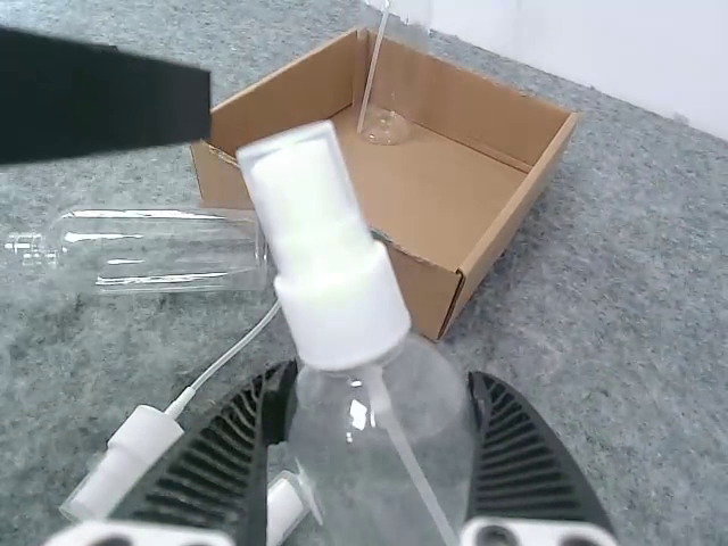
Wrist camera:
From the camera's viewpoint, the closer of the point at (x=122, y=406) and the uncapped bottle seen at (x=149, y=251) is the point at (x=122, y=406).
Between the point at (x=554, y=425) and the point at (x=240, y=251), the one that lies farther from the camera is the point at (x=240, y=251).
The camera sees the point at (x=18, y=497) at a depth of 19.0 cm.
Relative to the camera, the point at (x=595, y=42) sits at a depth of 39.8 cm.
